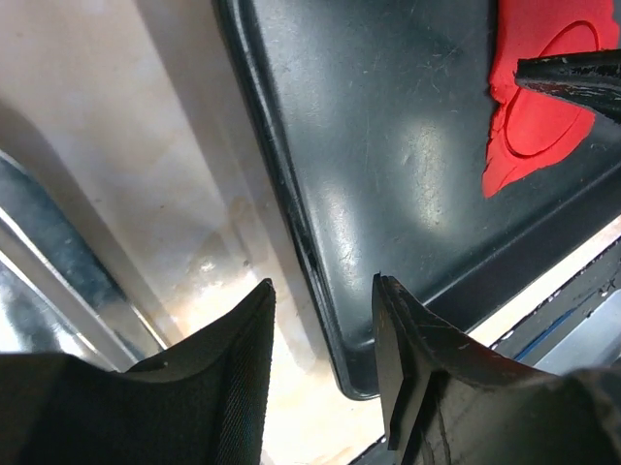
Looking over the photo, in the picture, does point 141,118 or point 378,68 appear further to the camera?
point 378,68

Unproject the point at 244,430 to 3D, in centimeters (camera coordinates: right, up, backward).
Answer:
(-1.3, -3.8, -8.0)

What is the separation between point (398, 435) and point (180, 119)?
0.10 metres

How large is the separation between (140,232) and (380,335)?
78mm

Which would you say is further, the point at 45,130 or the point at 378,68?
the point at 378,68

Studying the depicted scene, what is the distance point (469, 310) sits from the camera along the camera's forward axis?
0.25 meters

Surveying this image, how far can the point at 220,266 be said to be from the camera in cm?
15.2

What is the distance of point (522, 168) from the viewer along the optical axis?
226 mm

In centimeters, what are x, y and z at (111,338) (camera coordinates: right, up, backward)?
(-6.3, -3.4, -13.5)

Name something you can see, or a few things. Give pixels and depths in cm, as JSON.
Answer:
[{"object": "dough", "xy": [542, 107], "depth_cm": 20.1}]

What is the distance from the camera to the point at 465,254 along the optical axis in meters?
0.25

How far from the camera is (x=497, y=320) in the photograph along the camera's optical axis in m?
0.34

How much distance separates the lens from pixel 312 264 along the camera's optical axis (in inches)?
6.02

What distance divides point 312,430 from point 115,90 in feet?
0.75

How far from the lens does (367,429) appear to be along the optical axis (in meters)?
0.31

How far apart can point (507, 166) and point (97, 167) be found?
0.631ft

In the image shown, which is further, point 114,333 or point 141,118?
point 114,333

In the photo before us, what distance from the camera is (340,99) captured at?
0.14 metres
